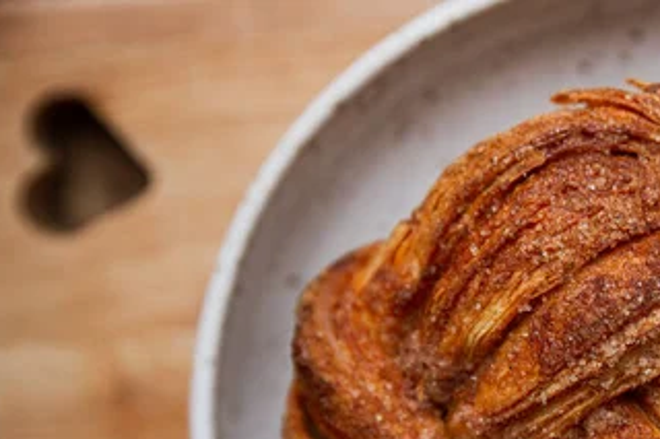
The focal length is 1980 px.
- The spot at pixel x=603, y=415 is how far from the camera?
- The camera is 269 mm from the spot at pixel x=603, y=415.
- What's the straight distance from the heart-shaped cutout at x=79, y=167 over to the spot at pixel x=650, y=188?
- Looks like 131 mm.
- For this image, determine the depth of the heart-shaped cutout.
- Around 354 mm.
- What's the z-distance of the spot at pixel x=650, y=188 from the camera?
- It's about 270 mm away.
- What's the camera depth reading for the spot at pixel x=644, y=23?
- I'd say 320 mm.
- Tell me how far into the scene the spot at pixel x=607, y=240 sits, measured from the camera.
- Estimated at 266 mm.
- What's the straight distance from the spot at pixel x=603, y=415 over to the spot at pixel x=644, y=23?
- Around 82 mm.
